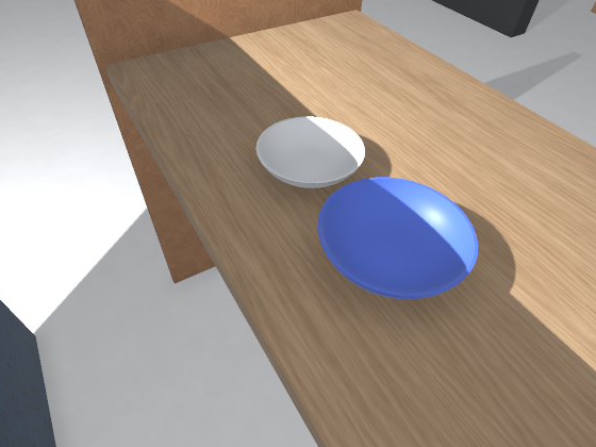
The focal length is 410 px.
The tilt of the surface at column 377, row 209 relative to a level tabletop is 36°.
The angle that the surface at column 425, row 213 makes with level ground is 44°.
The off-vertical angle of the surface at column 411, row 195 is 31°.
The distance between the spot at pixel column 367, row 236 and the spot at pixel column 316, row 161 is 130 mm.
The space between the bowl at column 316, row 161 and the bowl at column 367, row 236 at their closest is 18 mm.
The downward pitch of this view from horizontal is 47°.
